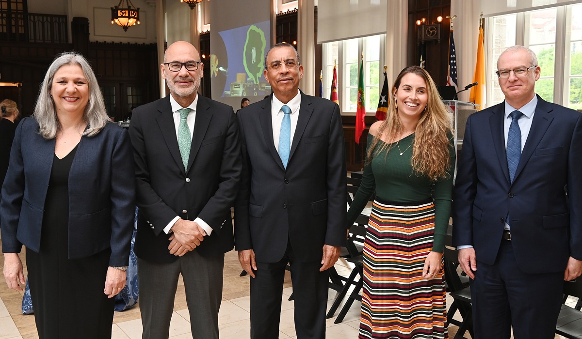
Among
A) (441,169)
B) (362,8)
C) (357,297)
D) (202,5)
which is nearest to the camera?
(441,169)

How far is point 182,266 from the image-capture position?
2619mm

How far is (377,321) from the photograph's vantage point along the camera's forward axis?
260cm

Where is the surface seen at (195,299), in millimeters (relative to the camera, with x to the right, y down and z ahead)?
(-483, 659, 2637)

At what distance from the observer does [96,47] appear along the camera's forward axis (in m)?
18.9

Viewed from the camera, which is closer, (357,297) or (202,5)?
(357,297)

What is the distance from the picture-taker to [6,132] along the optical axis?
256 inches

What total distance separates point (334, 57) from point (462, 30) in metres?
4.23

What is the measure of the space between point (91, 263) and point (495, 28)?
8.33 metres

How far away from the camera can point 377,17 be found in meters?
10.7

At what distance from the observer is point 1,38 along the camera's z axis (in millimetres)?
16688

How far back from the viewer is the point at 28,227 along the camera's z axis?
2271 mm

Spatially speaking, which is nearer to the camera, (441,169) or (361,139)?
(441,169)

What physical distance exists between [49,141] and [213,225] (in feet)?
2.71

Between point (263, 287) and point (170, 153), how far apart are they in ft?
2.78

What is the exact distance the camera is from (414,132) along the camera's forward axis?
8.49ft

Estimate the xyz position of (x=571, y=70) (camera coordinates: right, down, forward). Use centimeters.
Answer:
(429, -152, 798)

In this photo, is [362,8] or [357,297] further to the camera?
[362,8]

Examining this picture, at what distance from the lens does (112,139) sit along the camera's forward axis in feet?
7.55

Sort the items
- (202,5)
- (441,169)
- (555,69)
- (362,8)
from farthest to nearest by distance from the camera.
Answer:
1. (202,5)
2. (362,8)
3. (555,69)
4. (441,169)

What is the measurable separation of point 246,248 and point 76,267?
2.68 ft

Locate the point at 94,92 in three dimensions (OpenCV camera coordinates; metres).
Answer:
(-0.88, -0.35, 2.34)

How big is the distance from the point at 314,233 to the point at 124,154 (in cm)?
102
